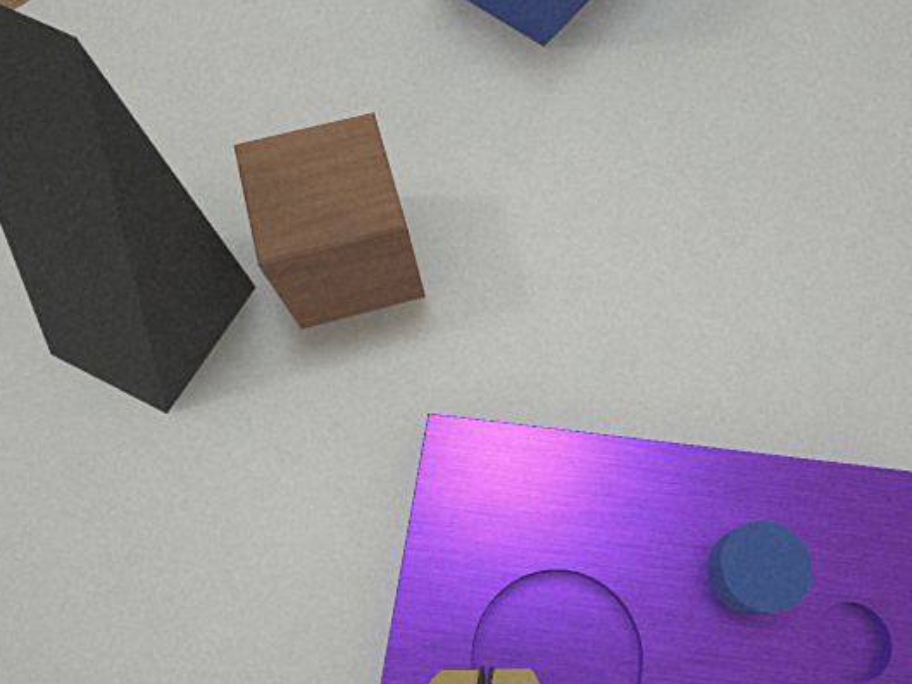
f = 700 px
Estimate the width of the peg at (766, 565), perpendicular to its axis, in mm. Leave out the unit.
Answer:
22
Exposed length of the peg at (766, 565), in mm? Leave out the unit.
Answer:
13
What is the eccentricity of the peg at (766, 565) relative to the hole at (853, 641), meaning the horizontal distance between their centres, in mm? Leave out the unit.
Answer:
30
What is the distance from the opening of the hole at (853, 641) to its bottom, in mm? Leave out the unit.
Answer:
5
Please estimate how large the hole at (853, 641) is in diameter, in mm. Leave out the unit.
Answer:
19
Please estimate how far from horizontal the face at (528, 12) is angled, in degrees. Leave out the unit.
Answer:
90
